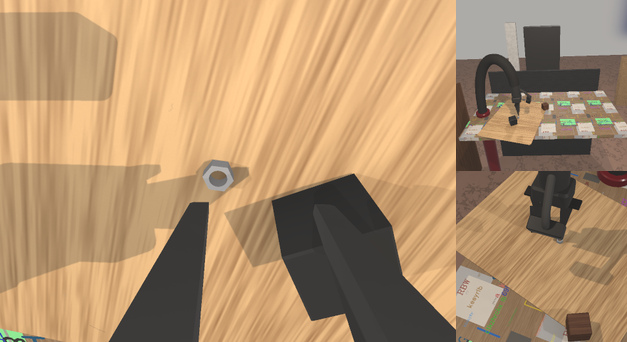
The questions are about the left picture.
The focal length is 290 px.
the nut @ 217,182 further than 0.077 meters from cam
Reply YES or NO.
YES

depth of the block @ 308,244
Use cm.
Estimated at 11.4 centimeters.

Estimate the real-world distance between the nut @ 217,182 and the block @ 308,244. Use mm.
About 52 millimeters apart.

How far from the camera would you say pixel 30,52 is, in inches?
It's about 4.7 inches away.

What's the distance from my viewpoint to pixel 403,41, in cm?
Somewhere near 11.4 centimeters.

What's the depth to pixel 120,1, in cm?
Maybe 11.1 centimeters.

